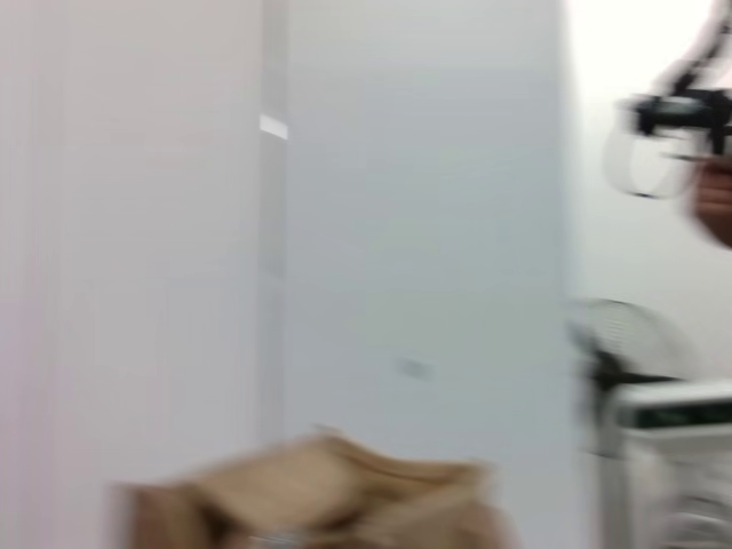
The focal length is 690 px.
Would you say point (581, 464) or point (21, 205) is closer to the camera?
point (21, 205)

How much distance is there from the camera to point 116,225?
695 millimetres

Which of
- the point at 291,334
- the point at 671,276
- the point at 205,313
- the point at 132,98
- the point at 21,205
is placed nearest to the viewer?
the point at 21,205

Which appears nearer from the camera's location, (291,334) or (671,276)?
(291,334)

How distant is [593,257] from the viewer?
2315 millimetres

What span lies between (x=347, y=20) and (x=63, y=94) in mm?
468

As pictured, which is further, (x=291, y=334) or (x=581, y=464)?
(x=291, y=334)

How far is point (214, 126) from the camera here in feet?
2.819

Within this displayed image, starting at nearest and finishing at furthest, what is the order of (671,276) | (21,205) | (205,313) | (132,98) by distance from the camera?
(21,205) < (132,98) < (205,313) < (671,276)

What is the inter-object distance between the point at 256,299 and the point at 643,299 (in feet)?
5.527

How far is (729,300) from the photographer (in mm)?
2169

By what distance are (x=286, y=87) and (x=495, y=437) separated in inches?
22.06

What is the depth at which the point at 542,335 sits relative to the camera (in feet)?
2.805

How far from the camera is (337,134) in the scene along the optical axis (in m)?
0.969

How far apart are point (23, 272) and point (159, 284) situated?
0.175 metres

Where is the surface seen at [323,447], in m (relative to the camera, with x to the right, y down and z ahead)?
(-0.019, 0.092, 0.378)

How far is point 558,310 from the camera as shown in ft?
2.796

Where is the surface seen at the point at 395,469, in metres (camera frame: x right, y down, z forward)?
(0.020, 0.104, 0.378)

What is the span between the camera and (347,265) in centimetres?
94.6

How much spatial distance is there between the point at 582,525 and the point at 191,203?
591mm

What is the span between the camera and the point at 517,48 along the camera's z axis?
900 millimetres

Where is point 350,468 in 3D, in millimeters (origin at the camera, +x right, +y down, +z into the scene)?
(-4, 102, 371)

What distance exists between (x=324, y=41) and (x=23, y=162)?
517 mm
